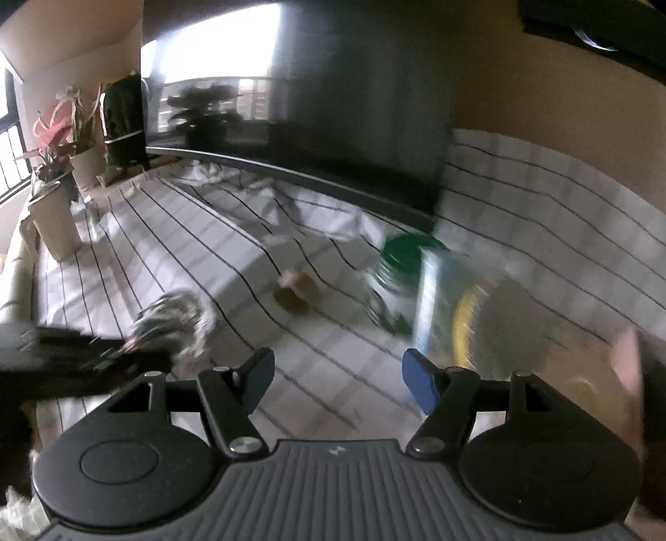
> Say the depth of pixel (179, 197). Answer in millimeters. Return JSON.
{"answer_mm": 447}
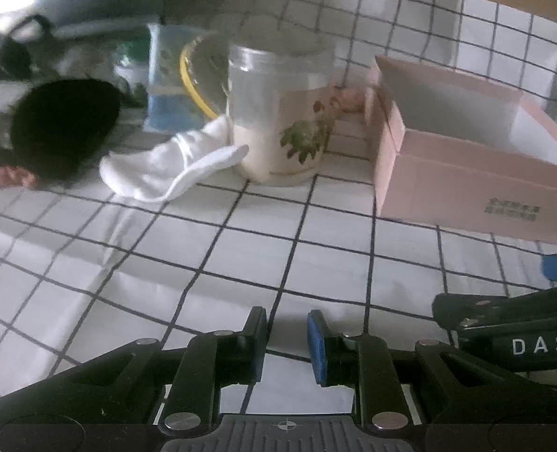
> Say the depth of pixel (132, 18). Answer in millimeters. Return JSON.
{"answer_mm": 325}
